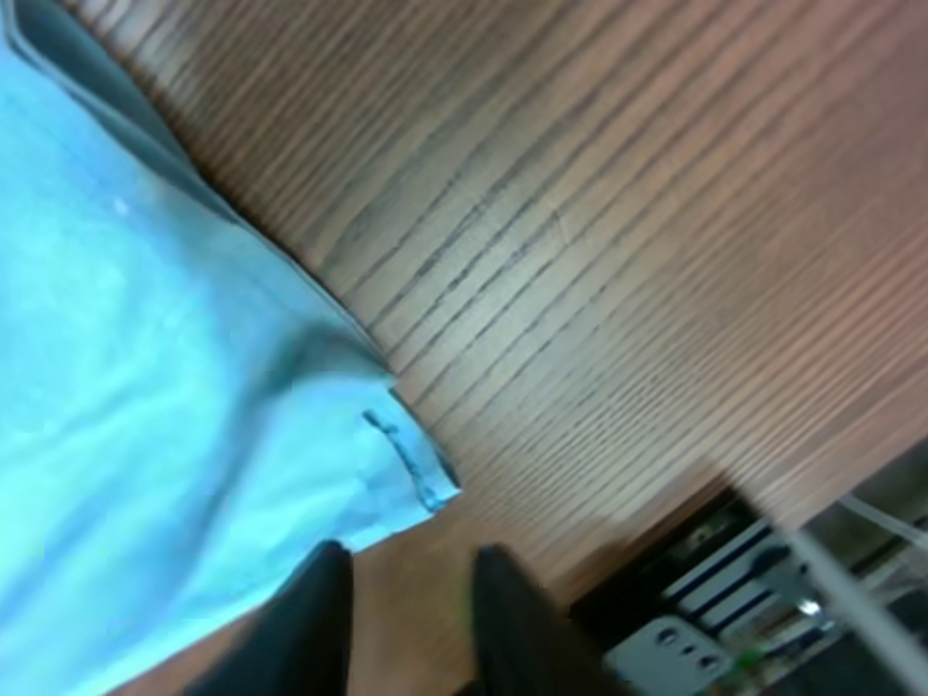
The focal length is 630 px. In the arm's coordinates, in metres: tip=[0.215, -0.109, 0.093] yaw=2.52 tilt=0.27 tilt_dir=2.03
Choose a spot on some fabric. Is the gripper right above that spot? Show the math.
Fabric: at (103, 418)
Going straight down, the gripper lands at: (328, 285)
Gap right in the image ≈ -0.070 m
Gap up in the image ≈ -0.036 m
Image right, in the arm's axes = (cos(yaw), sin(yaw)) = (cos(2.52), sin(2.52)) = (-0.813, 0.582)
Image up, in the arm's axes = (-sin(yaw), cos(yaw)) = (-0.582, -0.813)
Move = gap right × image right + gap up × image up = -0.070 × (-0.813, 0.582) + (-0.036) × (-0.582, -0.813) = (0.078, -0.011) m
New position = tip + move = (0.215, -0.109) + (0.078, -0.011) = (0.293, -0.120) m
Distance to move = √(0.078² + (-0.011)²) = 0.079 m
Lined up (within 0.02 m)? 0.079 ≥ 0.02, so no
